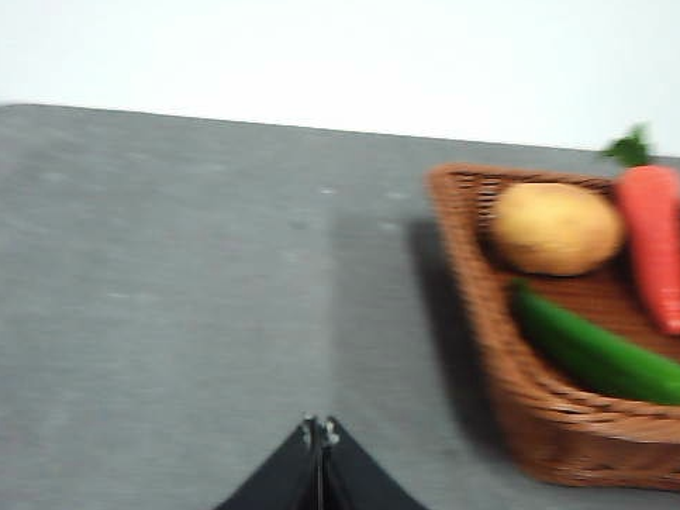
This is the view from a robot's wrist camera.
How far off is the yellow-brown potato at <556, 227> from whoever took this picture, in centimeters? 40.8
How much distance separates the camera from the brown wicker basket at <592, 437>, in centimeters? 23.7
How far does the dark-green pepper at <613, 355> lie from the point of view of this shot, in centimeters? 32.0
